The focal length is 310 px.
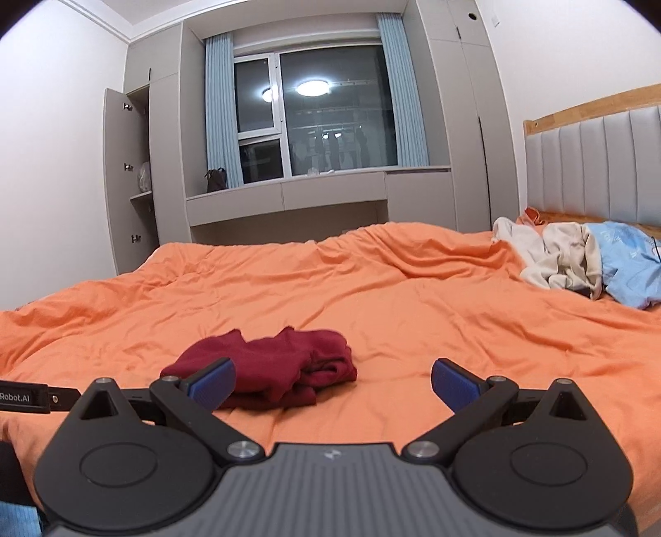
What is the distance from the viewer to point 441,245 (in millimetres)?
1010

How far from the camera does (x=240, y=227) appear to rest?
217.5 cm

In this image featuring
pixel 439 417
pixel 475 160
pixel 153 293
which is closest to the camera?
pixel 439 417

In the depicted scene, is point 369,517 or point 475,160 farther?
point 475,160

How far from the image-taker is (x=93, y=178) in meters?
1.57

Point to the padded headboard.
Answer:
[595,165]

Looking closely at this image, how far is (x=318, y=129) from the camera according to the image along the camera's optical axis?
2.60 meters

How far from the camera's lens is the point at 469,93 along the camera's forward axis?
176.4 centimetres

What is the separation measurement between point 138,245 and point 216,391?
100.76 inches

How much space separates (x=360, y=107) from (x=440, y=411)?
2.95 m

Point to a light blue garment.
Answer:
(628, 264)

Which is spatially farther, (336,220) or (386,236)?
(336,220)

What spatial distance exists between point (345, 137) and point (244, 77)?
3.901ft

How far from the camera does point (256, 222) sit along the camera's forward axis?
216.5cm

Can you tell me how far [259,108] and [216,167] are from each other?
2.370 feet

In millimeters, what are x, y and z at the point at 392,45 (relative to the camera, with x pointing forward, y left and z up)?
(2066, -520, 2167)

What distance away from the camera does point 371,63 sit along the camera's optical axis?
7.980 ft

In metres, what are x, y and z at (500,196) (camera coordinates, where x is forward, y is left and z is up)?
(1.958, -1.227, 0.674)

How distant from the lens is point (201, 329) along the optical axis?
0.71m
